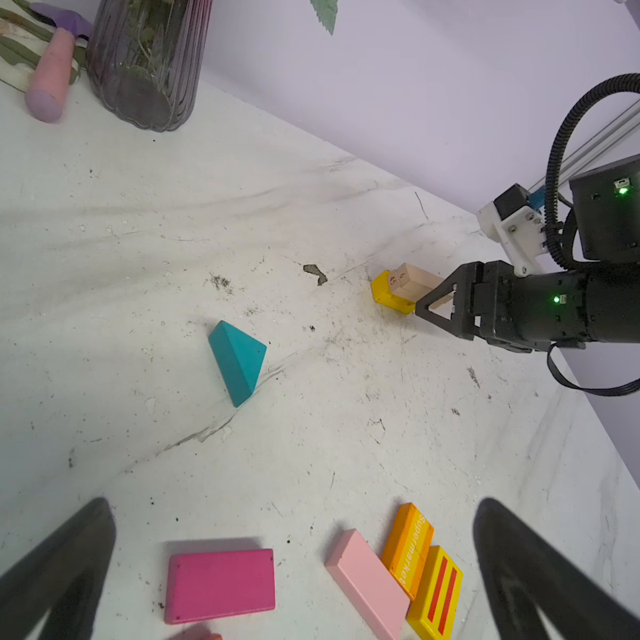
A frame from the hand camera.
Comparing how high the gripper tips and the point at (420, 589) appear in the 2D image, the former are higher.
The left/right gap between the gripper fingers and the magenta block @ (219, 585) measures 4 cm left.
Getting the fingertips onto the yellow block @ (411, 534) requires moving 9 cm right, 19 cm down and 12 cm forward.
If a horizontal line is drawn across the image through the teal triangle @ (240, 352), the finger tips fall below it.
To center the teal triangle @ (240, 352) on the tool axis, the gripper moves 4 cm left and 5 cm down.
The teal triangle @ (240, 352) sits 18 cm from the gripper's fingertips.
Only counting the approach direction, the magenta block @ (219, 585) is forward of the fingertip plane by 6 cm.
